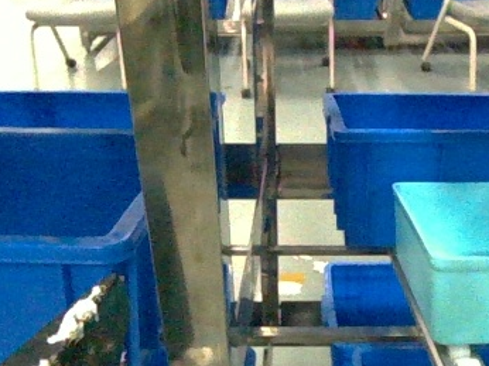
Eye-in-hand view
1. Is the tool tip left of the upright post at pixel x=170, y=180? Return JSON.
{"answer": false}
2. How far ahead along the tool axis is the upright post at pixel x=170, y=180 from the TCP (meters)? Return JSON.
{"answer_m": 0.157}
